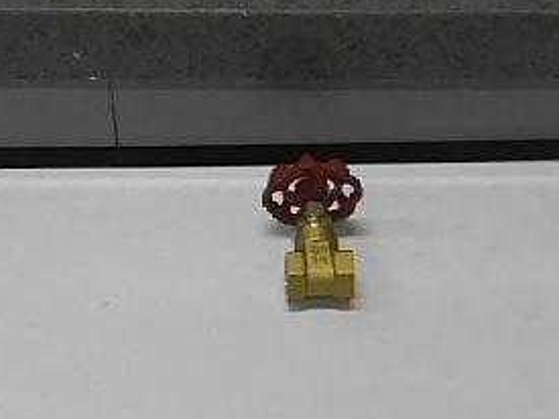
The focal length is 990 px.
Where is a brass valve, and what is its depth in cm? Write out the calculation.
Position in the image: (320, 269)
Endpoints: (293, 251), (350, 251)
Apparent size = 350 - 293 = 57 px
Actual size: about 2.8 cm
Depth = focal length * actual size / apparent size = 990 * 2.8 / 57 = 48.6 cm
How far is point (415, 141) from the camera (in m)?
0.591
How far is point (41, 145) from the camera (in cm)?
57.6
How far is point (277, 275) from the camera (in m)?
0.513
